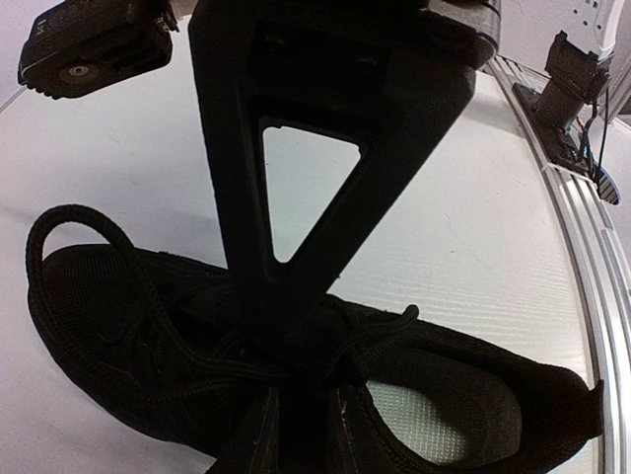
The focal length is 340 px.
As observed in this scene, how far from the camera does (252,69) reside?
6.8 centimetres

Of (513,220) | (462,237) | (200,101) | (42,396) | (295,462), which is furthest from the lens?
(513,220)

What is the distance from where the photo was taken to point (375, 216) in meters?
0.075

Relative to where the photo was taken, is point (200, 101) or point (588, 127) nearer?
point (200, 101)

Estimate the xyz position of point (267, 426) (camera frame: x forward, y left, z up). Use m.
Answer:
(0.074, 0.010, -0.049)

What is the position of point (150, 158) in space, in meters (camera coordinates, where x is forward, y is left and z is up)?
(0.274, 0.140, 0.065)

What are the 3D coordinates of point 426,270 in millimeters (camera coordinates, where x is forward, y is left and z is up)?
(241, -89, -29)

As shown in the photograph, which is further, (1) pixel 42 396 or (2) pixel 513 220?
(2) pixel 513 220

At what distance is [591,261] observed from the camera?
0.842ft

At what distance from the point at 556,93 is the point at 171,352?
0.517 meters

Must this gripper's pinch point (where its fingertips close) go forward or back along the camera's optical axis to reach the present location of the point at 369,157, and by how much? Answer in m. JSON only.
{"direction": "back", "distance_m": 0.021}

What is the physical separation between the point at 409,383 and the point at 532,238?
0.755 ft

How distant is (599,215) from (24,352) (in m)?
0.572

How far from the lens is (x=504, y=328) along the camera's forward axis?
218 mm

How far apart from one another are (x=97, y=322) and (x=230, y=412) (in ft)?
0.228

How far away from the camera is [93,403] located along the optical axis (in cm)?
15.4

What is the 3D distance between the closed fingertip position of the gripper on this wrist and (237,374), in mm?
26

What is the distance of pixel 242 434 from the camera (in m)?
0.068

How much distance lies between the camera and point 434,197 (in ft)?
0.940

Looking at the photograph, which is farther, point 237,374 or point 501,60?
point 501,60

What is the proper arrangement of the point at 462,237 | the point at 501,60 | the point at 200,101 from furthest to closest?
1. the point at 501,60
2. the point at 462,237
3. the point at 200,101

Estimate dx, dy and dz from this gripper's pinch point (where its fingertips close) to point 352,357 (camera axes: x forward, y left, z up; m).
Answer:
(0.011, -0.015, 0.010)

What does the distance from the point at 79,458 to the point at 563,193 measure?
498mm

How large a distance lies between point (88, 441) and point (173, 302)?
0.398 feet

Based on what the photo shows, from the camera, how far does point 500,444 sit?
0.382 feet

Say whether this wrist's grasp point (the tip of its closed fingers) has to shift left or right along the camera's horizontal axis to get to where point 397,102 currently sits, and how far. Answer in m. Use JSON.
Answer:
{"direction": "right", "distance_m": 0.019}

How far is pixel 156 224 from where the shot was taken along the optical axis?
0.769ft
